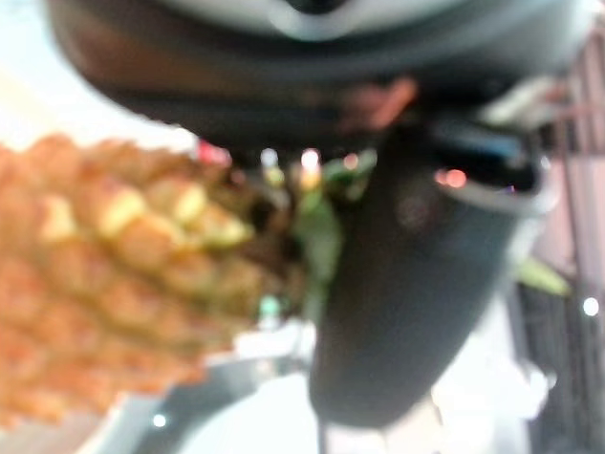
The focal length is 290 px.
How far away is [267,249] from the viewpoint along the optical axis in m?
0.101

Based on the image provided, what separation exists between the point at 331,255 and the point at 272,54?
68 mm

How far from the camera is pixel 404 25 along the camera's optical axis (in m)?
0.042

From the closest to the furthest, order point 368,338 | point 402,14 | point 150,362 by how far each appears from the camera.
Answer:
point 402,14 < point 368,338 < point 150,362

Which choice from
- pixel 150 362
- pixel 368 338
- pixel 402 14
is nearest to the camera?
pixel 402 14

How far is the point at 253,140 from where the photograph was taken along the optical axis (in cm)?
7.1

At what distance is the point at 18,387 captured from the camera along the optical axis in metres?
0.089

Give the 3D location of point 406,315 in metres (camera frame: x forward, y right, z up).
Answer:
(0.056, 0.021, -0.018)

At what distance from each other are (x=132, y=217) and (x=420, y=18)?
3.01 inches

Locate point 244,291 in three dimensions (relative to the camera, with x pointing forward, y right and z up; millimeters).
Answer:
(94, -19, -21)

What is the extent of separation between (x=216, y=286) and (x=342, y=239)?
4.2 centimetres

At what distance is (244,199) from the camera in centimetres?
11.0

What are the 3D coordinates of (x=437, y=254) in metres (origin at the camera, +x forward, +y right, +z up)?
(0.049, 0.023, -0.005)

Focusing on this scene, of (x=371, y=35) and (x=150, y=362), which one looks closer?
(x=371, y=35)

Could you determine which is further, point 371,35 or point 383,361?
point 383,361

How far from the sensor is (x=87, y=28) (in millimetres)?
44

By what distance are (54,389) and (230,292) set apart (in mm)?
63

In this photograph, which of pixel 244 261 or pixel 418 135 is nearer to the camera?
pixel 418 135

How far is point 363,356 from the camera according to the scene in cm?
6.5

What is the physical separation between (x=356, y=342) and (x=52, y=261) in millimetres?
81

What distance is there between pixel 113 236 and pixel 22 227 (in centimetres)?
2.2

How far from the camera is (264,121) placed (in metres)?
0.062

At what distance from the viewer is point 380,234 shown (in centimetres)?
5.6
